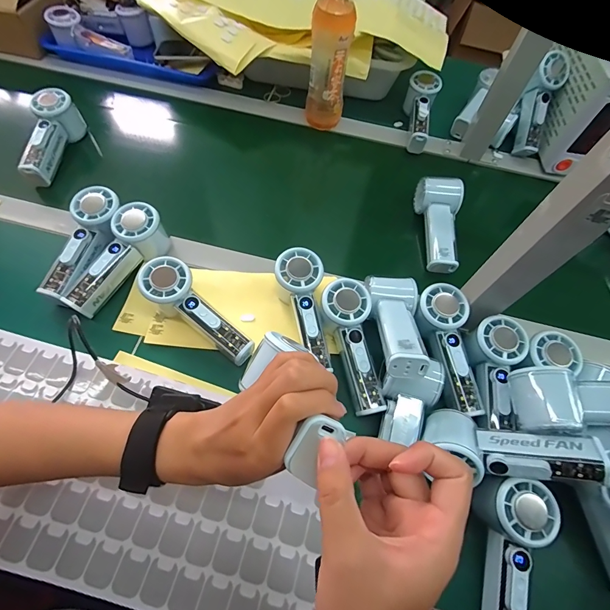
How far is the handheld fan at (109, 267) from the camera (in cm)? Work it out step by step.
Endpoints: (155, 209), (86, 318)
Actual size ≈ 16.6 cm
Apparent size = sqrt((155 - 86)^2 + (318 - 209)^2) = 129 px
Focal length ≈ 350 px
Distance from the camera = focal length * actual size / apparent size = 350 * 16.6 / 129 = 45.0 cm
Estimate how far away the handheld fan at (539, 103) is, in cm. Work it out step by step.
Endpoints: (560, 50), (516, 157)
Actual size ≈ 19.9 cm
Apparent size = sqrt((560 - 516)^2 + (157 - 50)^2) = 116 px
Distance from the camera = focal length * actual size / apparent size = 350 * 19.9 / 116 = 60.0 cm
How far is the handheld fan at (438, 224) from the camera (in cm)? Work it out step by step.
Endpoints: (440, 177), (432, 272)
Actual size ≈ 14.2 cm
Apparent size = sqrt((440 - 432)^2 + (272 - 177)^2) = 95 px
Distance from the camera = focal length * actual size / apparent size = 350 * 14.2 / 95 = 52.3 cm
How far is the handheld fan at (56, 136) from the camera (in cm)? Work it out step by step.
Endpoints: (71, 97), (17, 170)
Actual size ≈ 13.8 cm
Apparent size = sqrt((71 - 17)^2 + (170 - 97)^2) = 91 px
Distance from the camera = focal length * actual size / apparent size = 350 * 13.8 / 91 = 53.1 cm
